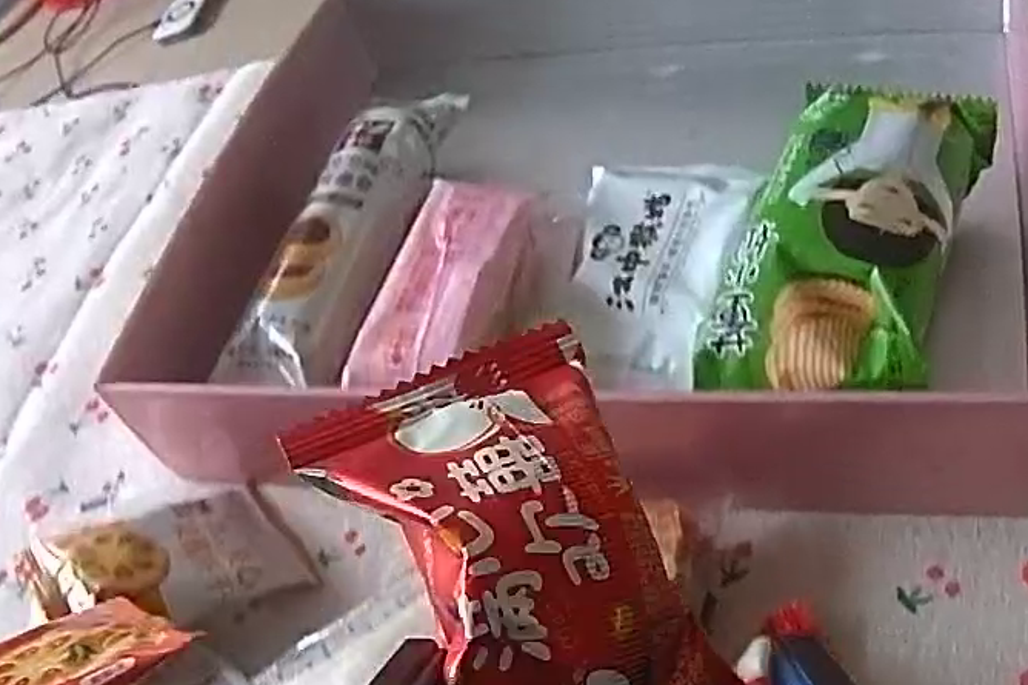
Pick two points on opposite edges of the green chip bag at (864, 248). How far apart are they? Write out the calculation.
True span ≈ 5.0 cm
Endpoints: (746, 216), (943, 270)
Apparent span = √((943 − 746)² + (270 − 216)²) = 204 px
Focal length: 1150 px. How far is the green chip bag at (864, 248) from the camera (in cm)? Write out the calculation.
Distance = focal length × true span / apparent span = 1150 × 5.0 / 204 = 28.2 cm
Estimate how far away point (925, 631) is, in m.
0.25
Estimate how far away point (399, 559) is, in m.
0.29
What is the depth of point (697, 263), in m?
0.31
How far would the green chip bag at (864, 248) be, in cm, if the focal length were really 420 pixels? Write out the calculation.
Distance = focal length × true span / apparent span = 420 × 5.0 / 204 = 10.3 cm
